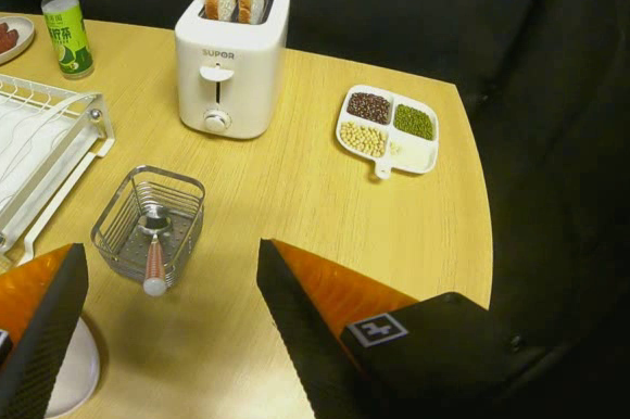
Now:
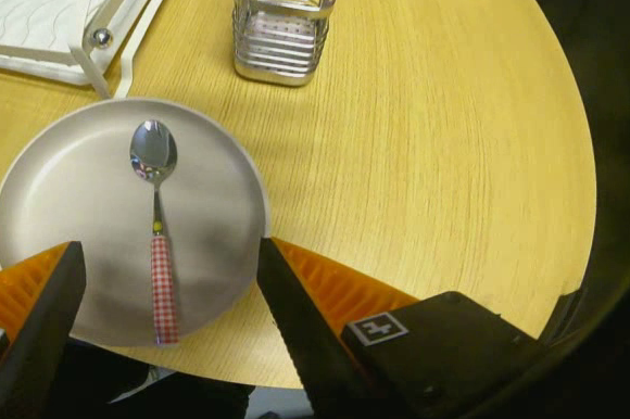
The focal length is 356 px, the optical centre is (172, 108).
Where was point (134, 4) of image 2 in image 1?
[46, 187]
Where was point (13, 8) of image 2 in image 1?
out of view
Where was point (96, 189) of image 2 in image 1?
out of view
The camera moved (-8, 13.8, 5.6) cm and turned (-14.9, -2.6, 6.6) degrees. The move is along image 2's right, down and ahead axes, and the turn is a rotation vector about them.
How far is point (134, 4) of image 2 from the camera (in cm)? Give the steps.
Same point in image 1: (46, 187)
Lens distortion: too large to triangulate
Depth by eye ≈ 34.8 cm
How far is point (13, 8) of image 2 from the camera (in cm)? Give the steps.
Same point in image 1: out of view, so can't triangulate
Depth by eye ≈ 41.5 cm
